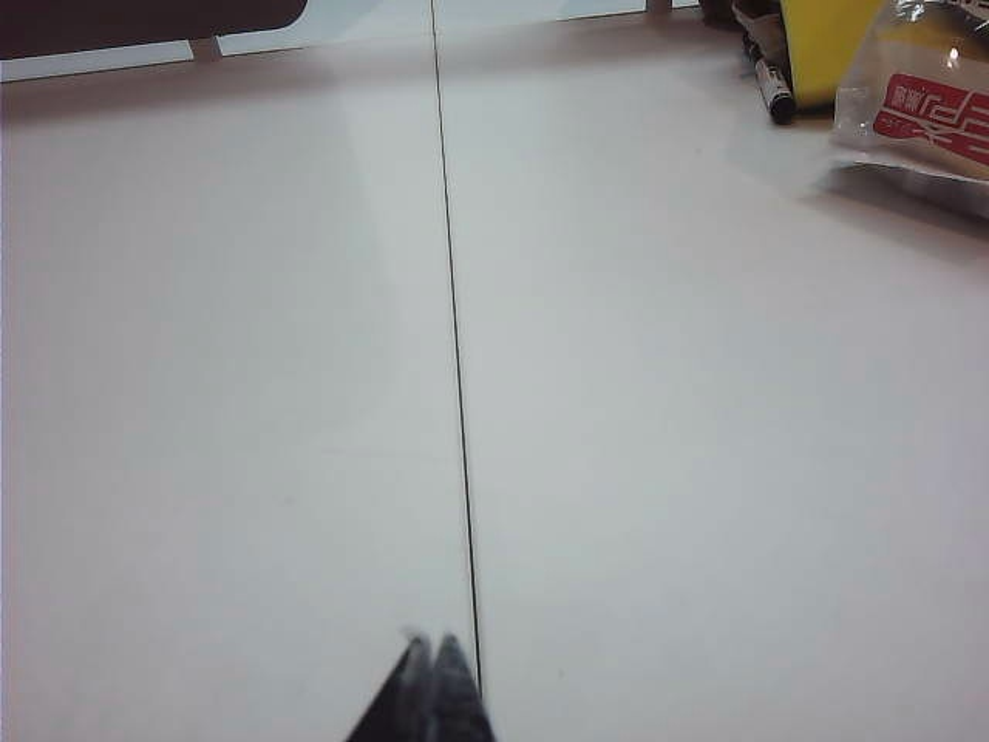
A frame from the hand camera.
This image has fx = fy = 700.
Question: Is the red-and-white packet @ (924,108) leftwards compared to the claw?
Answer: nope

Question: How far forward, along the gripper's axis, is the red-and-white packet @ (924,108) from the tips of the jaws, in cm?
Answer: Only counting the approach direction, the red-and-white packet @ (924,108) is forward of the fingertip plane by 29.0 cm.

